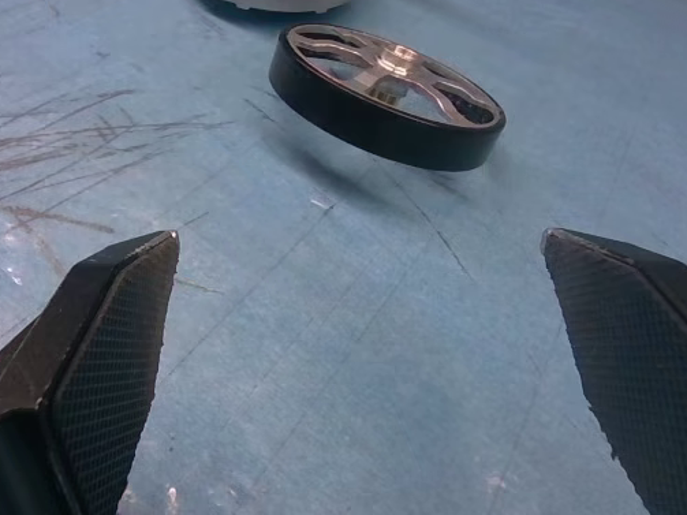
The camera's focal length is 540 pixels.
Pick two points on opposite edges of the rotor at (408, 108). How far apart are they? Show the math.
True size ≈ 7.9 cm
Edge pixels: (274, 53), (494, 144)
Size in pixels = √((494 - 274)² + (144 - 53)²) = 238 px
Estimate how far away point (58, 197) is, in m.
0.16
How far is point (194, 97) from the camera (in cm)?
20.6
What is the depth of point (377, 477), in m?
0.12
